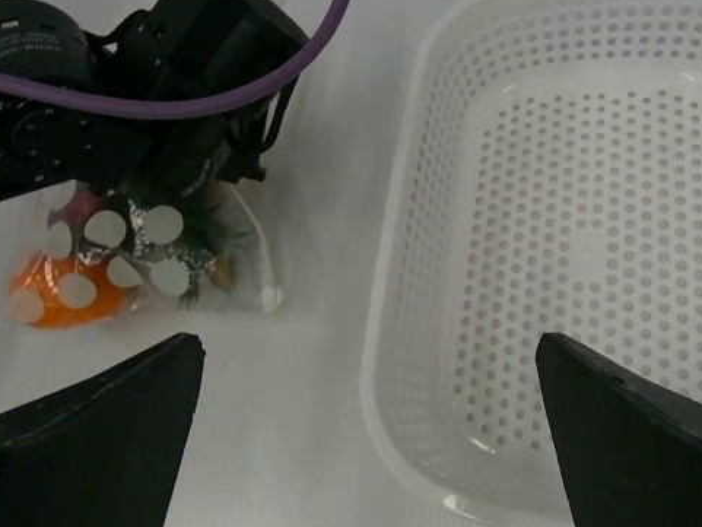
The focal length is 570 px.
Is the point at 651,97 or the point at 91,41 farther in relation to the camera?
the point at 651,97

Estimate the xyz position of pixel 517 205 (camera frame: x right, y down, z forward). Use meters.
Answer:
(0.124, -0.043, 0.419)

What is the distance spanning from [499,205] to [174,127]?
0.24m

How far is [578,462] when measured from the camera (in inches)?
4.62

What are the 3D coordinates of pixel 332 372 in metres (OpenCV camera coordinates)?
(-0.014, 0.082, 0.428)

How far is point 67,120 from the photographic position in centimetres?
25.8

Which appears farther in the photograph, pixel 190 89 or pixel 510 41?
pixel 510 41

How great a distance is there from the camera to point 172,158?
31.0 centimetres

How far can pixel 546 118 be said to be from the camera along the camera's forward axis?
0.44m

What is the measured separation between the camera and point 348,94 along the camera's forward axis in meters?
0.53

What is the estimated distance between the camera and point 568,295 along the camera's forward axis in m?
0.38

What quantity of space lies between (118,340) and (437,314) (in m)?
0.29

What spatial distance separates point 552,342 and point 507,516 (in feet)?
0.56

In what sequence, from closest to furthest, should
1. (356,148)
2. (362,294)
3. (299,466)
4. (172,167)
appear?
(172,167) < (299,466) < (362,294) < (356,148)

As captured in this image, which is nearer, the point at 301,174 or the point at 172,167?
the point at 172,167

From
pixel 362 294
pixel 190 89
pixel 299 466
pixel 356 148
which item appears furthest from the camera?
pixel 356 148

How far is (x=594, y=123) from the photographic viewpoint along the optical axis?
0.42 m

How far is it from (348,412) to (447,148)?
0.683ft

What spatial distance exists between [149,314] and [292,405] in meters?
0.17

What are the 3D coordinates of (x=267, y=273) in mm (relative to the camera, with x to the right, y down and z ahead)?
(-69, 9, 483)

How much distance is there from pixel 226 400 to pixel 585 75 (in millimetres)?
378

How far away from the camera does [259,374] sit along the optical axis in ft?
1.48

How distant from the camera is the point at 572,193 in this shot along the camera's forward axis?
0.41 meters
